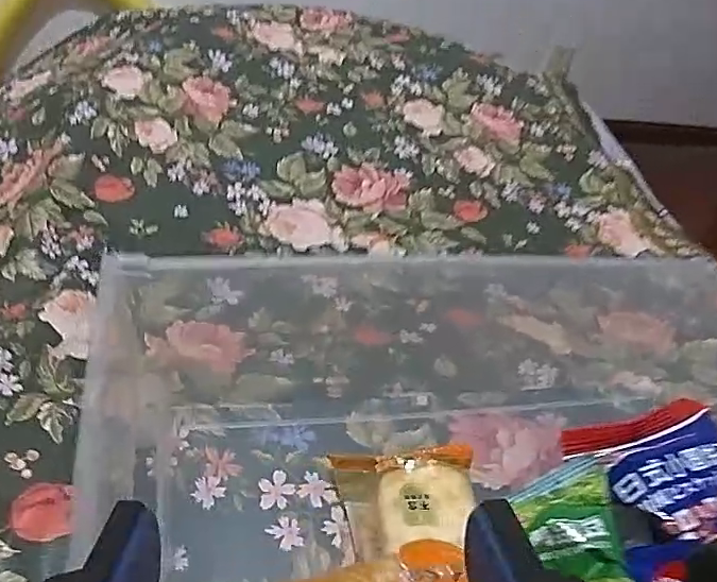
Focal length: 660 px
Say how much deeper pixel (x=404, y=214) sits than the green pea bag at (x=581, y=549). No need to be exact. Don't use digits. twenty-nine centimetres
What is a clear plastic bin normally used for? It is used for storing things while keeping them visible.
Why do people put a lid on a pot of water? To make it boil faster
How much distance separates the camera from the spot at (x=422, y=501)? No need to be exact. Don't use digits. twenty-one centimetres
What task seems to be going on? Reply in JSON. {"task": "picking up or placing packaged snacks in a clear container"}
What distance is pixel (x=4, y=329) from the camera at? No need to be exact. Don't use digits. twenty-nine centimetres
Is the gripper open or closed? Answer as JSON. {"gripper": "open"}
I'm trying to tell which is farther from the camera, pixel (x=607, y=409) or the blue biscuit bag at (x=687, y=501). pixel (x=607, y=409)
